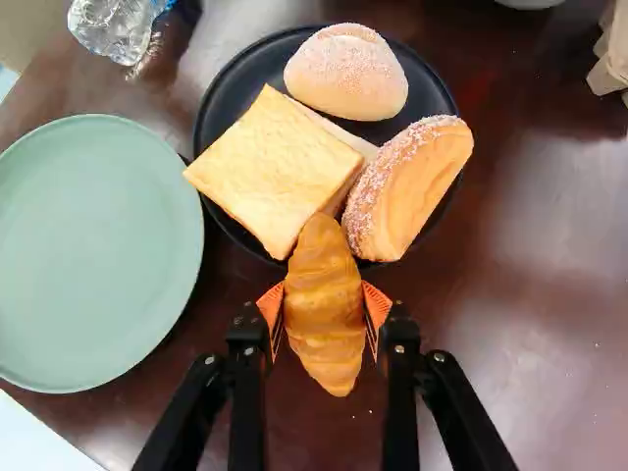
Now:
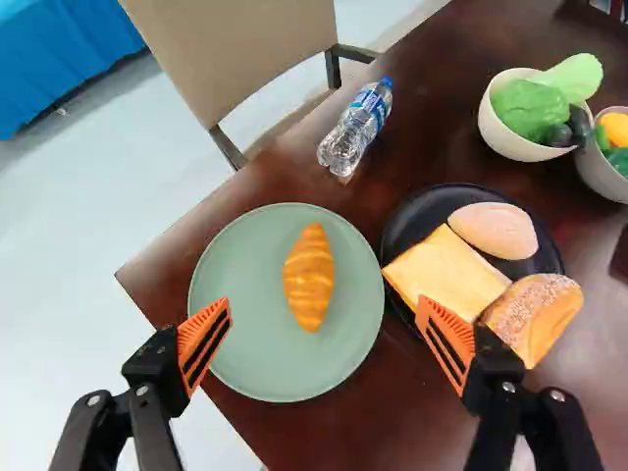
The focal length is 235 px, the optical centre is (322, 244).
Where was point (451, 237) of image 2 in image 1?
[280, 104]
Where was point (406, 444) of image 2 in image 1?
[269, 395]
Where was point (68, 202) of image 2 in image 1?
out of view
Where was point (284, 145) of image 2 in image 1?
[55, 48]
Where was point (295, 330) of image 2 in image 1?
[97, 293]
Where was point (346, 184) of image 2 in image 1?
[142, 75]
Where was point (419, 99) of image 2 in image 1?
out of view
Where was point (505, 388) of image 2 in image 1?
on the gripper
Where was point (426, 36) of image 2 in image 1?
out of view
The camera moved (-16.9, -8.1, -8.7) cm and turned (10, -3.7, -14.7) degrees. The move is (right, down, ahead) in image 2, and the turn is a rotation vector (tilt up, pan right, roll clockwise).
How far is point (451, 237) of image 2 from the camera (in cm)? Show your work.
Same point in image 1: (280, 104)
Lens distortion: small
Without the rotation = (280, 104) rotated by (-10, 3.7, 14.7) degrees = (327, 151)
Parallax in x = 327 - 451 = -124 px
Pixels from centre = 327 - 322 = 5 px
Depth = (focal length * move right - pixels from centre * move ahead) / parallax = (235 * (-16.9) - 5 * (-8.7)) / (-124) = (-3971.5 - (-43.5)) / (-124) = -3928 / (-124) = 31.7 cm
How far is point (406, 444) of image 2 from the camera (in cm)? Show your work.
Same point in image 1: (269, 395)
Lens distortion: small
Without the rotation = (269, 395) rotated by (-10, 3.7, 14.7) degrees = (232, 437)
Parallax in x = 232 - 406 = -174 px
Pixels from centre = 232 - 322 = -90 px
Depth = (focal length * move right - pixels from centre * move ahead) / parallax = (235 * (-16.9) - (-90) * (-8.7)) / (-174) = (-3971.5 - 783) / (-174) = -4754.5 / (-174) = 27.3 cm
